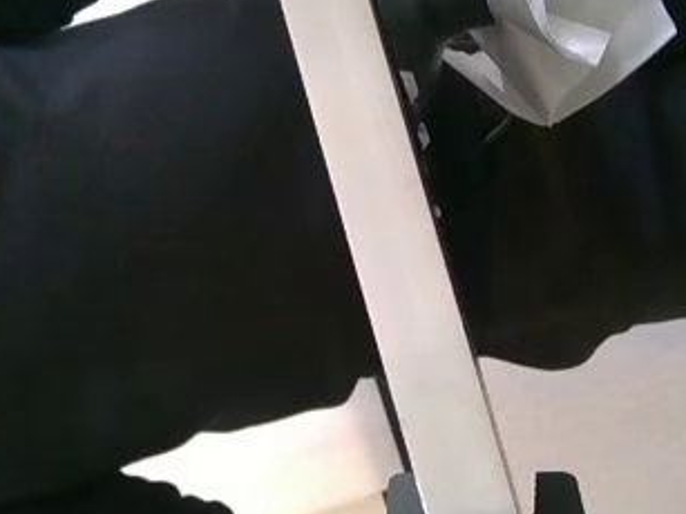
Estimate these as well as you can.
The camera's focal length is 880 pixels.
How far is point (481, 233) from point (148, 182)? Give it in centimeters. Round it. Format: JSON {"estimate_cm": 25}
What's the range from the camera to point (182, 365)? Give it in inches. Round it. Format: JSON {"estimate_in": 26}
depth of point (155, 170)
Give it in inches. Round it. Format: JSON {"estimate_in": 24}
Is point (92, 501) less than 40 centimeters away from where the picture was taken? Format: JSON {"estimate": false}
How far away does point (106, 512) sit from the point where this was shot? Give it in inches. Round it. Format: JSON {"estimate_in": 25}
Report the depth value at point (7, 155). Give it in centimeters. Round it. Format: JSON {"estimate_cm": 63}
